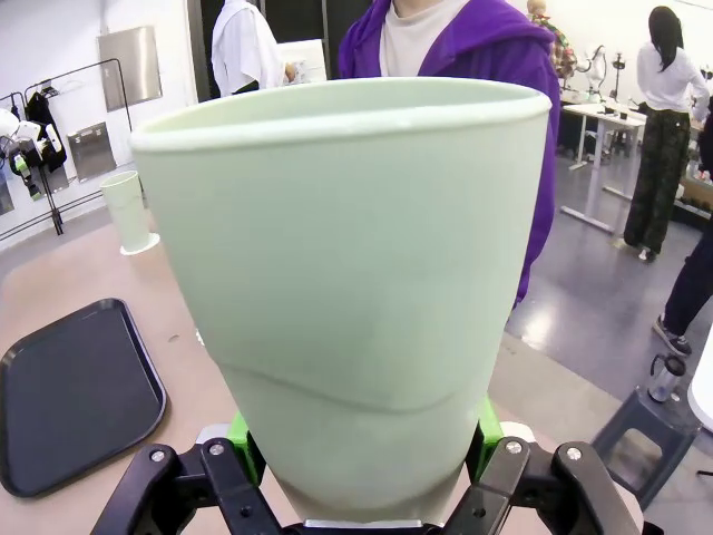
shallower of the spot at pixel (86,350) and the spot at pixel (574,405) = spot at pixel (86,350)
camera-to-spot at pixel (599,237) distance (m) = 2.56
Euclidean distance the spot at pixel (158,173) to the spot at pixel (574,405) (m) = 1.69
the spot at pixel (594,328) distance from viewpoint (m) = 1.79
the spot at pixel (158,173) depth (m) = 0.05
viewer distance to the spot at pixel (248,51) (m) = 1.90
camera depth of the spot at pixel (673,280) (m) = 2.07
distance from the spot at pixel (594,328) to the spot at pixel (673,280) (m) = 0.92
